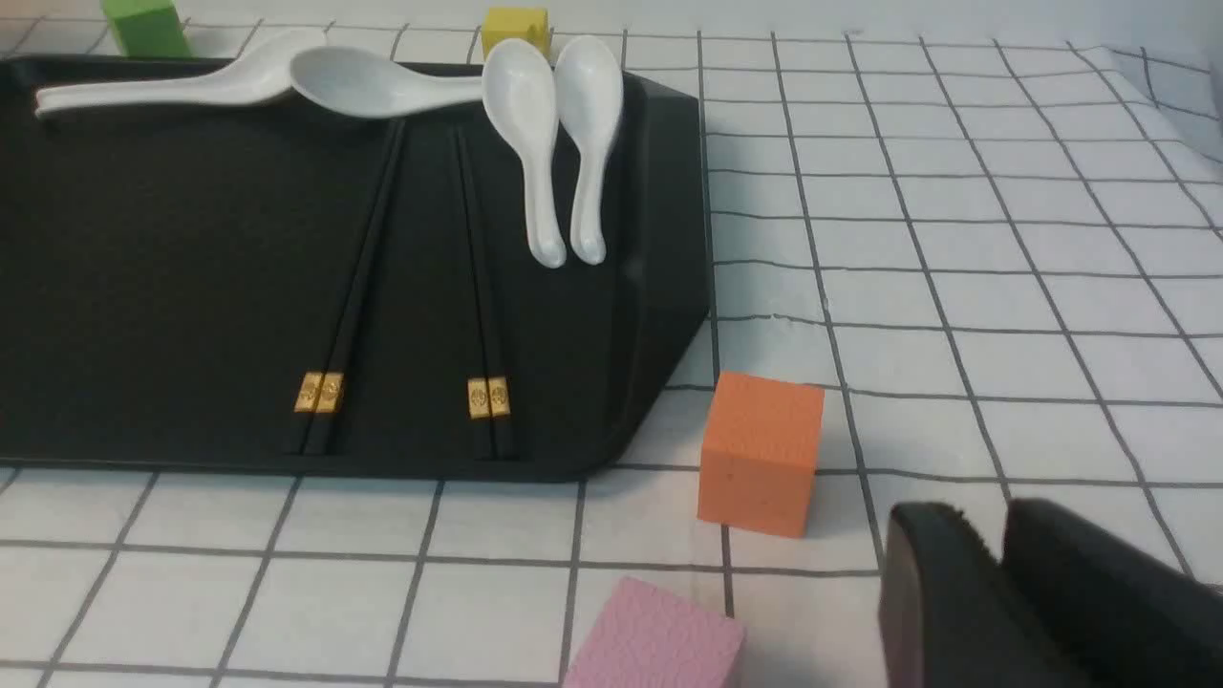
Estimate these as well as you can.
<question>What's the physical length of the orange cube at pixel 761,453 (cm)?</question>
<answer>About 4.7 cm</answer>
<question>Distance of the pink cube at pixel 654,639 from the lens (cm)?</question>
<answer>About 20.9 cm</answer>
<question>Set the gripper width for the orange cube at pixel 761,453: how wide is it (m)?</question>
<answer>About 0.033 m</answer>
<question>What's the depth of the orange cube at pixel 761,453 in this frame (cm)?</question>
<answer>About 24.6 cm</answer>
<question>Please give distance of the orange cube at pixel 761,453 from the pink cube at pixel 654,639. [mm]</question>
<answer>About 64 mm</answer>
